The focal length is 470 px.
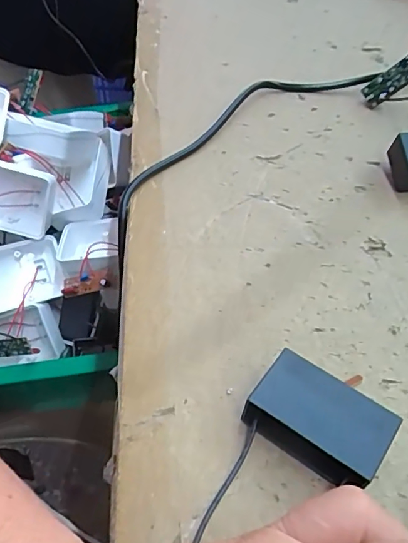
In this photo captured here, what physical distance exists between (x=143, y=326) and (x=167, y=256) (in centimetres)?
4.4

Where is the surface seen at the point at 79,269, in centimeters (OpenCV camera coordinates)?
(-10.6, -0.1, 40.3)

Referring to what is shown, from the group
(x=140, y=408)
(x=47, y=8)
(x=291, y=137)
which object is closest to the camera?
(x=140, y=408)

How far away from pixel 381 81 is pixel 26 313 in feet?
1.101

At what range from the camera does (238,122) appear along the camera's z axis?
0.319 metres

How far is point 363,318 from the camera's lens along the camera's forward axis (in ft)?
0.707

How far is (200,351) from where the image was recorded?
0.200m

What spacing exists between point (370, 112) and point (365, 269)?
150 millimetres

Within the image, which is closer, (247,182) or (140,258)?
(140,258)

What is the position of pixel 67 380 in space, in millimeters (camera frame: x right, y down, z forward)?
(-115, 92, 391)

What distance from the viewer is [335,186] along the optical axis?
276 mm

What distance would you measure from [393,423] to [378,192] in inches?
6.05

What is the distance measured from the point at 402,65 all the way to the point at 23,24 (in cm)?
82.2

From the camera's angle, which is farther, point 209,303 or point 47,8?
point 47,8

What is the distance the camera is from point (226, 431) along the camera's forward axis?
0.177 m

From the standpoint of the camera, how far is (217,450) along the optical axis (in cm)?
17.2

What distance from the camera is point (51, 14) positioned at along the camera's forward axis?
0.837 m

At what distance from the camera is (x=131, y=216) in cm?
25.6

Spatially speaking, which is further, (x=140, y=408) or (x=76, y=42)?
(x=76, y=42)

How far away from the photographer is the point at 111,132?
1.529 ft

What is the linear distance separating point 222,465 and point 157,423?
29mm

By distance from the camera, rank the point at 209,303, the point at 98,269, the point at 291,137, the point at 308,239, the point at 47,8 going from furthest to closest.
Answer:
1. the point at 47,8
2. the point at 98,269
3. the point at 291,137
4. the point at 308,239
5. the point at 209,303

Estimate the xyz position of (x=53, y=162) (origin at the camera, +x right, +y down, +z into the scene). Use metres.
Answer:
(-0.138, -0.099, 0.438)
